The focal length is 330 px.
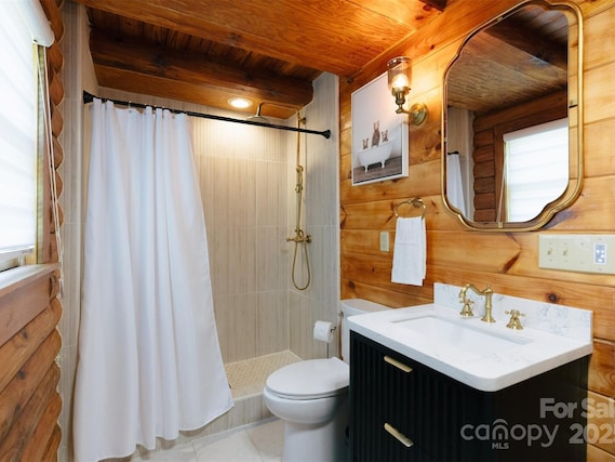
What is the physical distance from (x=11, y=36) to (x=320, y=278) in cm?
203

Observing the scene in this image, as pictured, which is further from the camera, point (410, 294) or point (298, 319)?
point (298, 319)

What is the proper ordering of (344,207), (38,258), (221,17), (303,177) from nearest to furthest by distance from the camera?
1. (38,258)
2. (221,17)
3. (344,207)
4. (303,177)

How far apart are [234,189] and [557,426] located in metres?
2.47

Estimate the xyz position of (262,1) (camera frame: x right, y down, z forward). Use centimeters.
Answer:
(-20, -100, 143)

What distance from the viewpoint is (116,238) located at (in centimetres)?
177

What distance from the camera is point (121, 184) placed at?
1.79 metres

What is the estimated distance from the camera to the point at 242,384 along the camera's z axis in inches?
93.4

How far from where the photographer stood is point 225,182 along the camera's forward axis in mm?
2768

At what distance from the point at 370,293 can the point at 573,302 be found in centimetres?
103

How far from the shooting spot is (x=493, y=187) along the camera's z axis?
4.38ft

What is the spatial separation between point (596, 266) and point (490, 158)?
1.80 feet

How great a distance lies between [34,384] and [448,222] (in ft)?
5.63

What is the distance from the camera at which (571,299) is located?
1.09 meters

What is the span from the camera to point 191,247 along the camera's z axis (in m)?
1.97

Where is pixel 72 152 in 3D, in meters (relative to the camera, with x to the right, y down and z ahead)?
(-1.16, -0.39, 1.61)

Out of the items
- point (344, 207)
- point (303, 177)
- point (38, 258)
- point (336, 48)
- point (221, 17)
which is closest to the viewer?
point (38, 258)

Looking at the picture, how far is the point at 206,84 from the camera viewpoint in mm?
2297

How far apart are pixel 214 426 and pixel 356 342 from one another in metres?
1.35

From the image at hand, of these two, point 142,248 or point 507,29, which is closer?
point 507,29

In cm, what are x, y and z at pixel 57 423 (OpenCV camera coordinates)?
(-116, 89, 152)

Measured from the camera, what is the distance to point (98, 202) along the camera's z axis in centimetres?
173

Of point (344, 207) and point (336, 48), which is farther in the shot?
point (344, 207)
